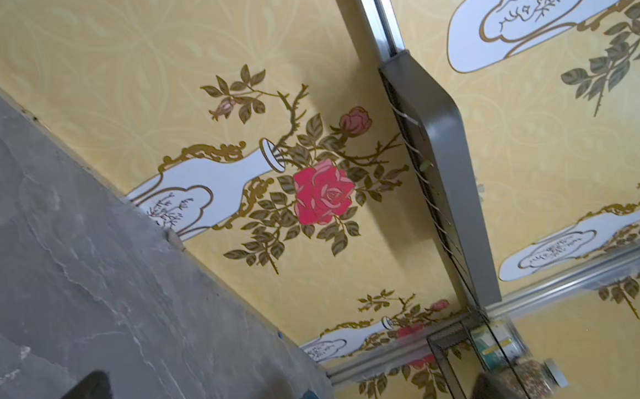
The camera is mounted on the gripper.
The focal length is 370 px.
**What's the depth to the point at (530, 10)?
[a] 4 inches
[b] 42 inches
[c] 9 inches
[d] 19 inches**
[d] 19 inches

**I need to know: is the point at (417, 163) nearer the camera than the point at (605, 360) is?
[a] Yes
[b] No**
[a] Yes

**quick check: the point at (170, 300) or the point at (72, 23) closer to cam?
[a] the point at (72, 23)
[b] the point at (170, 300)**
[a] the point at (72, 23)

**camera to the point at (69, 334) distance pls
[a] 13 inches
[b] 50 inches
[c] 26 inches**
[a] 13 inches

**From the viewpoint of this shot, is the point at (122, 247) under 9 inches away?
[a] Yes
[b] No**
[b] No

